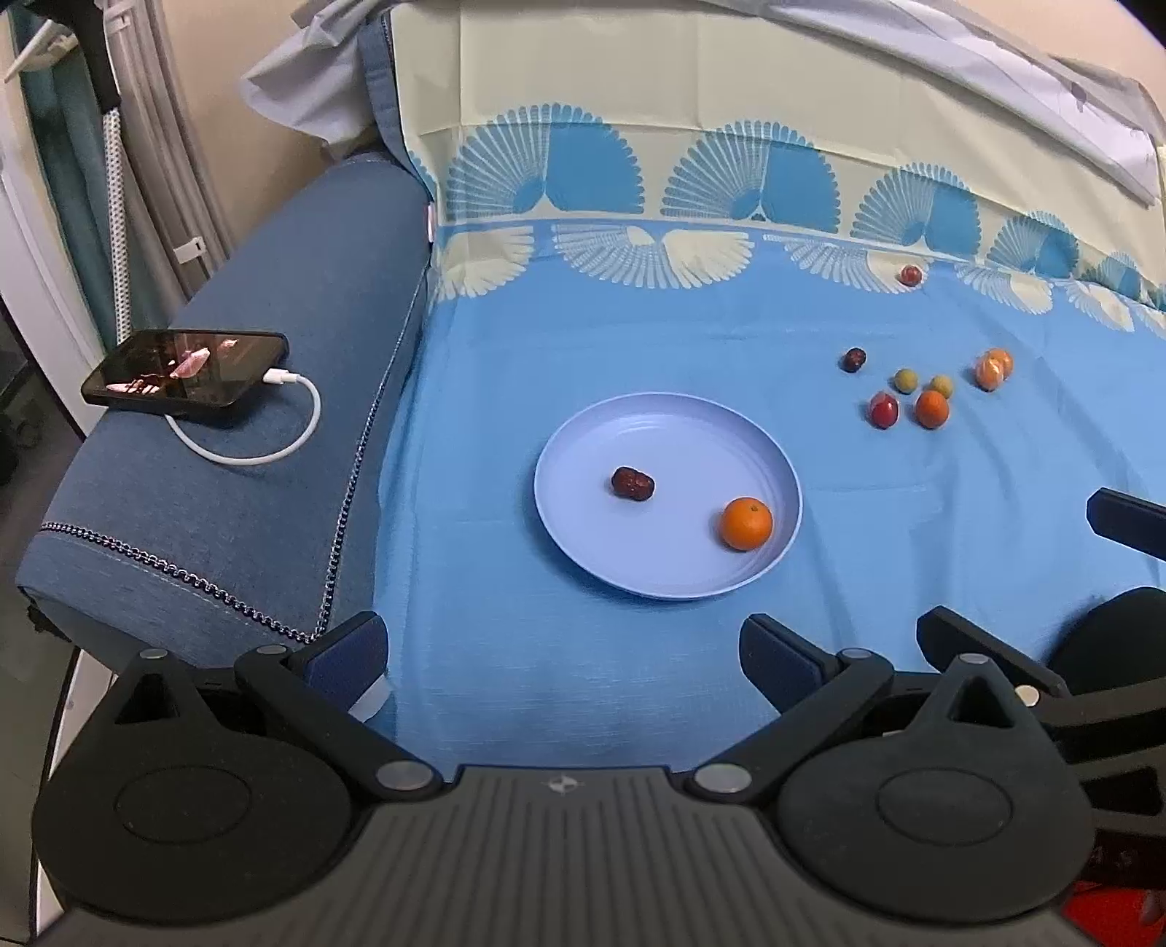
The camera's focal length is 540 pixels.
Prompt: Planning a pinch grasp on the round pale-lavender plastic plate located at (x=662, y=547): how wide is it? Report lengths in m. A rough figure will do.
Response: 0.20m

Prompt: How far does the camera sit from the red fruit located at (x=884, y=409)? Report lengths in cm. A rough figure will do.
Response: 44cm

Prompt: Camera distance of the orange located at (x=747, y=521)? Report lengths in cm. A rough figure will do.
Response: 36cm

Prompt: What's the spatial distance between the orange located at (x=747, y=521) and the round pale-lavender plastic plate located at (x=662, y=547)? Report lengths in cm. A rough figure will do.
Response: 6cm

